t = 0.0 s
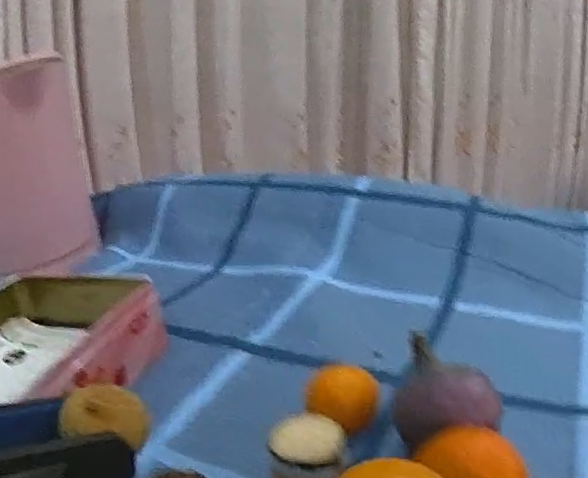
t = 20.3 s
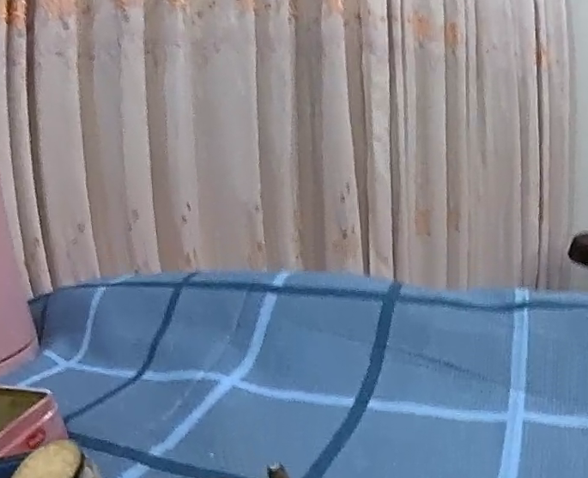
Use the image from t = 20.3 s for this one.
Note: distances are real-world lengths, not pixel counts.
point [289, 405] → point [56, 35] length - 4 ft
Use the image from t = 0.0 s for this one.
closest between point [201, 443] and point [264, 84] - Point [201, 443]
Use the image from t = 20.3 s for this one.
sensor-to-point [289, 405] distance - 1 ft
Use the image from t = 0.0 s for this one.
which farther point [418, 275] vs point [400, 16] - Point [400, 16]
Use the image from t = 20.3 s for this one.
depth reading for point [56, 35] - 3 ft
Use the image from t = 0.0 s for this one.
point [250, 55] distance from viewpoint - 4 ft
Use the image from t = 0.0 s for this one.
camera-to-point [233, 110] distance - 4 ft
